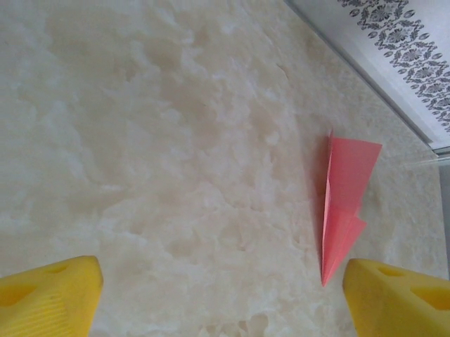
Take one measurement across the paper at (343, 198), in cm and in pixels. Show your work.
Actual span ≈ 18.9 cm
Edges: (326, 282), (356, 139)
Span in pixels = √((356 - 326)² + (282 - 139)²) = 146 px
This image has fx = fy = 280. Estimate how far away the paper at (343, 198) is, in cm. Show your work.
Distance from the camera = focal length × actual span / span in pixels = 280 × 18.9 / 146 = 36.2 cm
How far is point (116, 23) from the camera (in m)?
0.235
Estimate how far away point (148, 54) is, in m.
0.249
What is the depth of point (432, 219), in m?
0.614
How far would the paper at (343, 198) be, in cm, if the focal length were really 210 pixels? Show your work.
Distance from the camera = focal length × actual span / span in pixels = 210 × 18.9 / 146 = 27.2 cm
